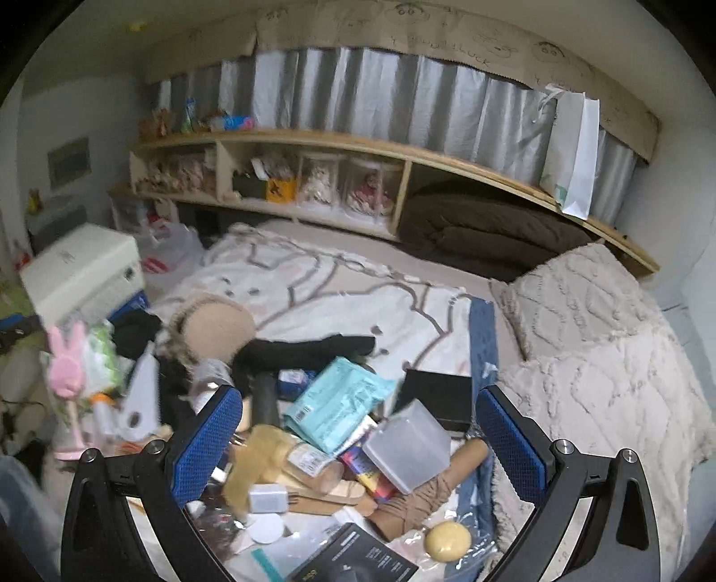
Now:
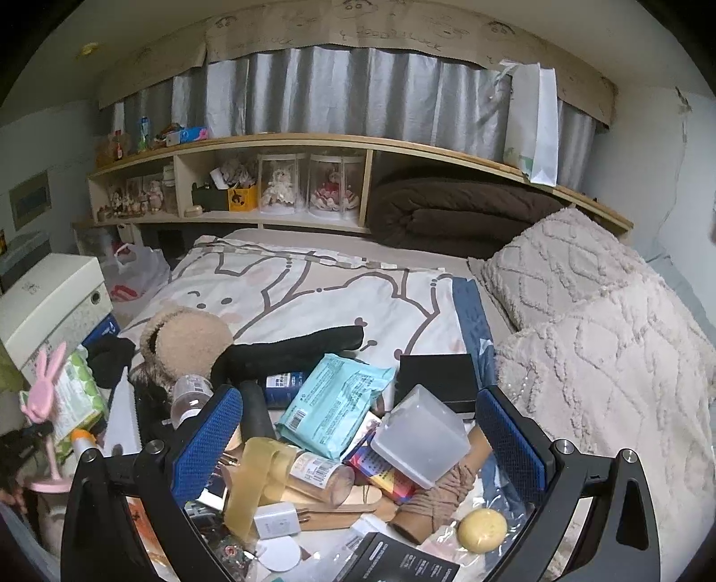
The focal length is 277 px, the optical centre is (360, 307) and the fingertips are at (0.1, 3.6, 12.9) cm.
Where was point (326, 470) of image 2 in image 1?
[319, 462]
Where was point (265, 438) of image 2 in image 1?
[271, 426]
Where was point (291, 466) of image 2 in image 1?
[289, 454]
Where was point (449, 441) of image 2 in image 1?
[433, 455]
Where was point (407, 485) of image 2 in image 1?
[388, 487]
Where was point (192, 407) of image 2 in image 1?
[209, 389]
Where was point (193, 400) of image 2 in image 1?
[212, 383]
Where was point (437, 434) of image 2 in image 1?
[423, 448]
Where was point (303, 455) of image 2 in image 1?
[302, 446]
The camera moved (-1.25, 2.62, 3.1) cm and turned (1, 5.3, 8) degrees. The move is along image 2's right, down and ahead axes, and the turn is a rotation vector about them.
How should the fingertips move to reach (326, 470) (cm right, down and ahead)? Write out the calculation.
Match in image 1: (319, 462)
Lens distortion: too large to triangulate
Depth by eye: about 24.3 cm
Right of the camera: about -3.5 cm
Down from the camera: about 16.4 cm
From the fingertips = (right, down, depth) - fingertips = (-3.5, 16.4, 24.3) - (0.1, 3.6, 12.9) = (-3.6, 12.8, 11.4) cm
Between the fingers? no
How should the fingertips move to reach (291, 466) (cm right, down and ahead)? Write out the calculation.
Match in image 1: (289, 454)
Lens distortion: too large to triangulate
Depth by eye: about 24.8 cm
Right of the camera: about -7.3 cm
Down from the camera: about 16.6 cm
From the fingertips = (right, down, depth) - fingertips = (-7.3, 16.6, 24.8) - (0.1, 3.6, 12.9) = (-7.4, 13.0, 11.9) cm
Between the fingers? no
